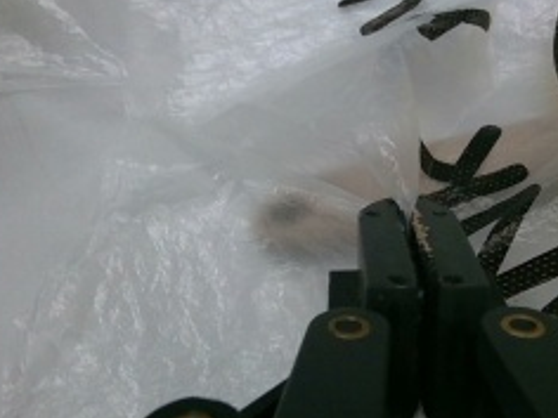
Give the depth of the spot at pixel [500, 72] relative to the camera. Its depth is about 0.133 m.
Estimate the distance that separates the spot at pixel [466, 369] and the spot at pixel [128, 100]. Estimated: 0.157 m.
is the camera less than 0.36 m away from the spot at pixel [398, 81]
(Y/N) Y
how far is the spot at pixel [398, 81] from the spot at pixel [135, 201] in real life My estimate is 0.089 m.
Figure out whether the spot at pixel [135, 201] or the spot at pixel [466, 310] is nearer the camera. The spot at pixel [466, 310] is closer to the camera.
